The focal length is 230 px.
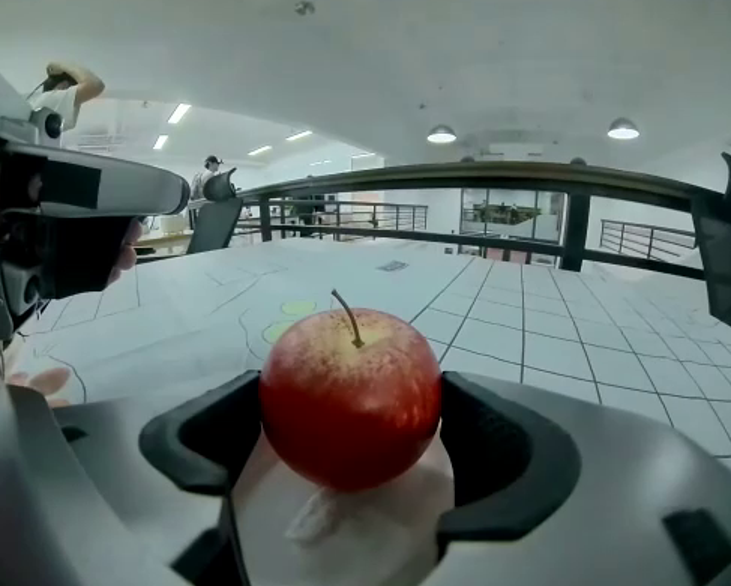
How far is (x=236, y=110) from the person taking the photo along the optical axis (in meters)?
2.041

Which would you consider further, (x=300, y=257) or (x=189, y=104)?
(x=189, y=104)

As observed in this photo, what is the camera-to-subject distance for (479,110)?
355.9 centimetres

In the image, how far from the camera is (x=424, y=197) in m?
6.492

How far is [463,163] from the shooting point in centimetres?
57.6

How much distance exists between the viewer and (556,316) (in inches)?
9.72

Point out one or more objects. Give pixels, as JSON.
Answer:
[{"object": "white plate", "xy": [354, 543]}, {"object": "apple", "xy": [350, 394]}]

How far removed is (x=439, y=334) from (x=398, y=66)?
14.511ft

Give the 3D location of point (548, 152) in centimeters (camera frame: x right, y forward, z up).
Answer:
(451.3, 398.4, 320.7)

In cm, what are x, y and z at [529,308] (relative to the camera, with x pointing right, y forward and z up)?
(22.0, 27.2, -2.7)

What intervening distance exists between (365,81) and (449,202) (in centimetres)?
447.9

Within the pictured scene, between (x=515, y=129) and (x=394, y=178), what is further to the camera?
(x=515, y=129)

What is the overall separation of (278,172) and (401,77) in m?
3.827

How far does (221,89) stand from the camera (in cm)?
172.9

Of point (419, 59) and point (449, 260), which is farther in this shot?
point (419, 59)

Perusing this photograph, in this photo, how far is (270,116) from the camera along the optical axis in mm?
2408

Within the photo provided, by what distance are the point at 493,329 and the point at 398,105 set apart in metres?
5.252

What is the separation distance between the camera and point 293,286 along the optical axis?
375 millimetres
